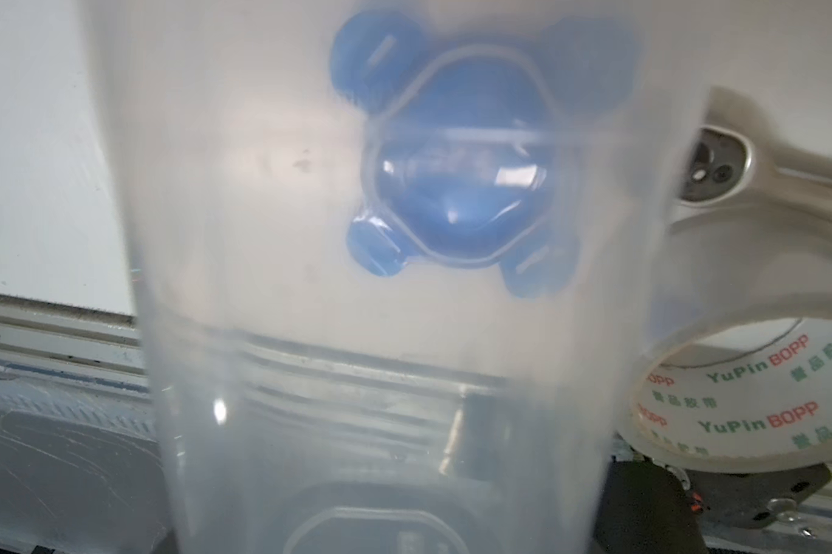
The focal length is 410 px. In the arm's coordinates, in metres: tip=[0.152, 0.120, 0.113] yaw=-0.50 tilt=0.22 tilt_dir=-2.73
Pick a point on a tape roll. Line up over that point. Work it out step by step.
Tape roll: at (774, 388)
Going straight down, the gripper lands at: (404, 253)
Error right in the image ≈ 0.158 m
Error up in the image ≈ -0.039 m
Image right, in the arm's axes = (cos(yaw), sin(yaw)) = (cos(-0.50), sin(-0.50)) = (0.878, -0.479)
Image up, in the arm's axes = (-sin(yaw), cos(yaw)) = (0.479, 0.878)
Move = error right × image right + error up × image up = 0.158 × (0.878, -0.479) + (-0.039) × (0.479, 0.878) = (0.120, -0.110) m
Target = tip + move = (0.152, 0.120) + (0.120, -0.110) = (0.272, 0.010) m
Length of the move = √(0.120² + (-0.110)²) = 0.163 m
Lined up before moving (within 0.02 m)? 0.163 ≥ 0.02, so no
